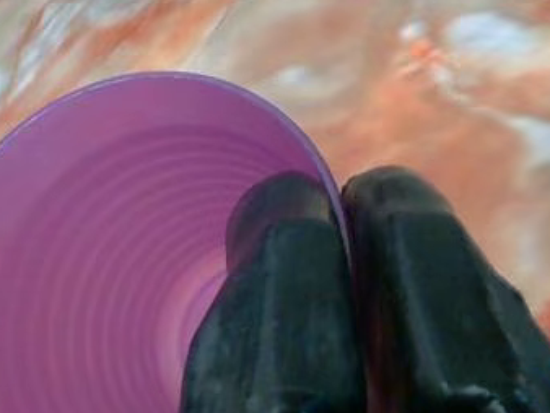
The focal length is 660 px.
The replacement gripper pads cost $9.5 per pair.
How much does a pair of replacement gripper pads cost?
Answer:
A pair of replacement gripper pads costs $9.5.
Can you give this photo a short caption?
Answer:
Gripper at the rim of a container
What's the distance between the translucent purple plastic cup at <98, 301> and the point at <503, 147> in centimeters? Tell me briefly.
Answer:
Estimated: 16.7 centimeters.
Who's farther from the camera here, the point at <524, 70> or the point at <140, 47>? Answer in a sentence.
Answer:
The point at <140, 47> is further.
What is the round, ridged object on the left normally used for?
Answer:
It looks like a cup or similar container, which is normally used for holding drinks or other contents.
What distance is the point at <503, 147> from the camera at in centimeters? Answer in a sentence.
Answer:
The depth is 24.7 centimeters.
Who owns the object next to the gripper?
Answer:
Can't tell from the photo.
Distance of the translucent purple plastic cup at <98, 301> from the lens in centimeters? Answer in a sentence.
Answer:
I'd estimate 14.9 centimeters.
